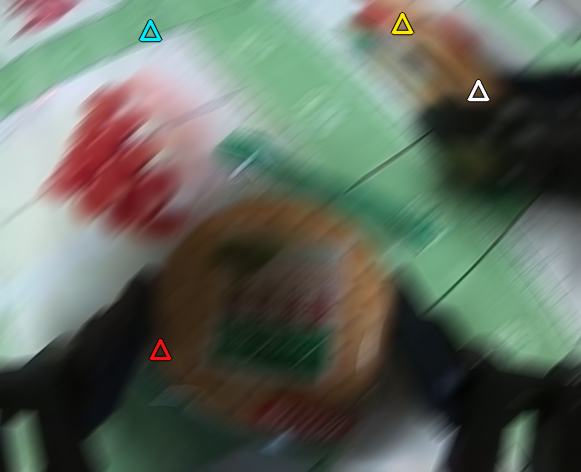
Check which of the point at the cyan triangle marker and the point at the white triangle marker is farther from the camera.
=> The point at the cyan triangle marker.
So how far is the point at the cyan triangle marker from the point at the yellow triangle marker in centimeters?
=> 15.8 centimeters.
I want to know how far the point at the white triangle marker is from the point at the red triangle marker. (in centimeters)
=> 17.0 centimeters.
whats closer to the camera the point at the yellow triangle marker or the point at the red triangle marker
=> The point at the red triangle marker.
